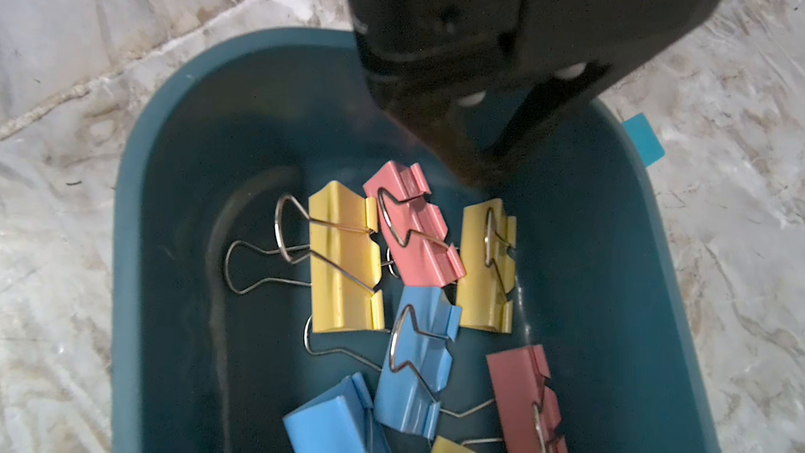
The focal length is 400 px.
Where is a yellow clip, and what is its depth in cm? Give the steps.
Pixel: (488, 226)
Edge pixels: (483, 329), (491, 200)
Apparent span = √((491 - 483)² + (329 - 200)²) = 129 px
Physical span ≈ 5.2 cm
Distance = focal length × physical span / apparent span = 400 × 5.2 / 129 = 16.1 cm
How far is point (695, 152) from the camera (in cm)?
25.8
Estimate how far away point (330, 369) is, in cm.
15.7
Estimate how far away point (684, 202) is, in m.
0.245
